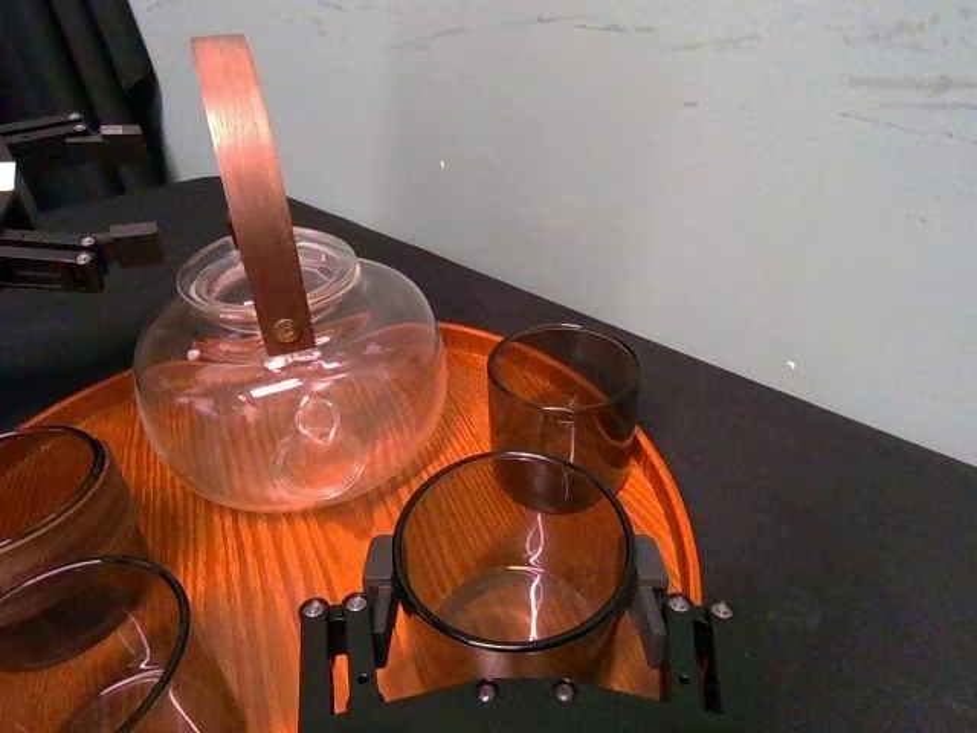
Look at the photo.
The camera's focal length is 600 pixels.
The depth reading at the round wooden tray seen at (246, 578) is 242mm.
